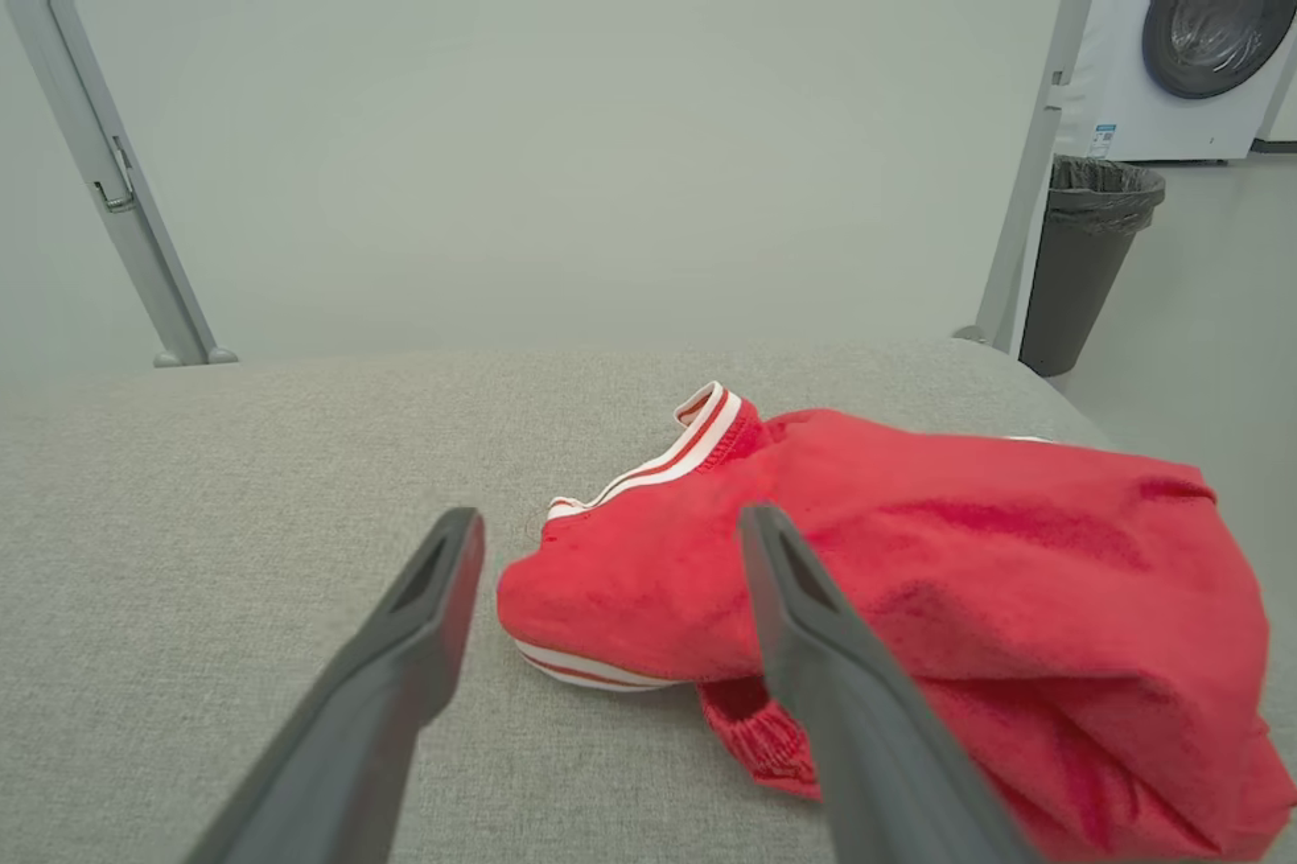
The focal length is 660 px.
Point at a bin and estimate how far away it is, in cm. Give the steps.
Pixel: (1098, 259)
Opposite edges: (1076, 361), (1111, 163)
Size in the image = sqrt((1111 - 1076)^2 + (361 - 163)^2) = 201 px
Physical size ≈ 27.9 cm
Depth = focal length * physical size / size in the image = 660 * 27.9 / 201 = 91.6 cm
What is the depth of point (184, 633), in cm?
25.9
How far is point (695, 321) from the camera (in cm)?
72.3
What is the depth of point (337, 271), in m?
0.73
